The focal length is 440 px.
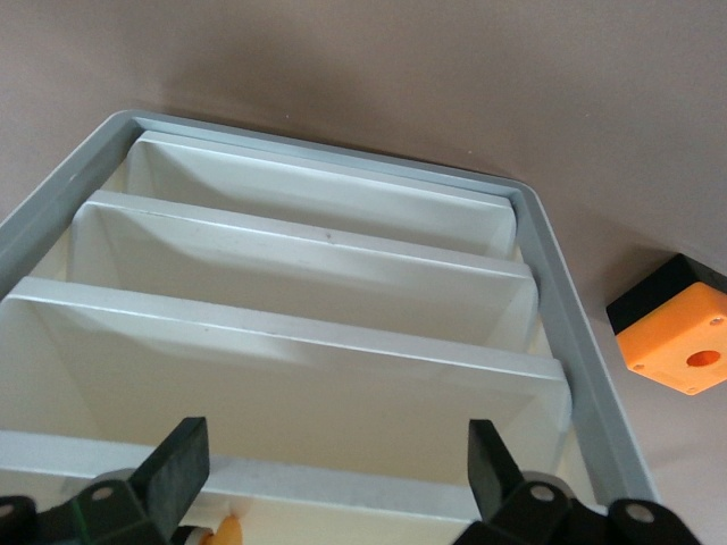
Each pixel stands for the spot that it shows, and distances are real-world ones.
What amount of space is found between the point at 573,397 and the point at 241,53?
0.875ft

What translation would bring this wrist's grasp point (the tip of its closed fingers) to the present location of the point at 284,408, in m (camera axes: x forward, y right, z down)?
(0.064, -0.032, 0.006)

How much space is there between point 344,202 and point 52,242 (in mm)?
168

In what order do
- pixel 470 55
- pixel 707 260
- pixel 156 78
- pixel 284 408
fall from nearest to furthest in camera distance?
pixel 284 408 < pixel 470 55 < pixel 156 78 < pixel 707 260

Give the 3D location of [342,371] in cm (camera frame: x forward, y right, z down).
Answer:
(20.8, -1.2, 4.5)

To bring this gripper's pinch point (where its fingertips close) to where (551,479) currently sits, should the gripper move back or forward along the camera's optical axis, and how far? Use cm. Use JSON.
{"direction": "back", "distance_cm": 4.4}

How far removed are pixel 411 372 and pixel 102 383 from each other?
15.6 cm

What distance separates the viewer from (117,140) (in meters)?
0.267

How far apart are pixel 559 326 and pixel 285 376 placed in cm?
14.1

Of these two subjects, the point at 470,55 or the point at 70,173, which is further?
the point at 470,55

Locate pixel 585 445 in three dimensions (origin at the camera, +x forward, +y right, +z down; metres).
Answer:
(0.186, 0.093, 0.072)

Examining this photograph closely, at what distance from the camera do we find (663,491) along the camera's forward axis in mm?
633

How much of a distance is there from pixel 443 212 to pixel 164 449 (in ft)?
0.751

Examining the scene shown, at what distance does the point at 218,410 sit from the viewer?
0.760 feet

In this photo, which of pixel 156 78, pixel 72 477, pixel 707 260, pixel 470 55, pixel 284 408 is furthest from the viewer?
pixel 707 260

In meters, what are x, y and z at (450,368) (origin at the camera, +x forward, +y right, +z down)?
(0.205, 0.039, 0.043)

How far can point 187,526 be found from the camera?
0.159 m

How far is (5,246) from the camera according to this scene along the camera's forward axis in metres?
0.192

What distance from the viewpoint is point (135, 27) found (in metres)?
0.263

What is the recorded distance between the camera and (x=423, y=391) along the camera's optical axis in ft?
0.703

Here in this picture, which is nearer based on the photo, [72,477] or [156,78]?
[72,477]

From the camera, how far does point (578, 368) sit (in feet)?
0.672

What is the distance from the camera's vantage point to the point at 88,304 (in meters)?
0.189

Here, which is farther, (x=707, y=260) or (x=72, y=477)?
(x=707, y=260)

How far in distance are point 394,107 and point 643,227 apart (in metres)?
0.208

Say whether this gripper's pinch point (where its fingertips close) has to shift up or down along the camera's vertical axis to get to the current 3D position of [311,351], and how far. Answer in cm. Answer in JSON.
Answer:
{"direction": "up", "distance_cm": 2.8}

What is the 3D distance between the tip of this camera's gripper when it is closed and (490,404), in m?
0.089
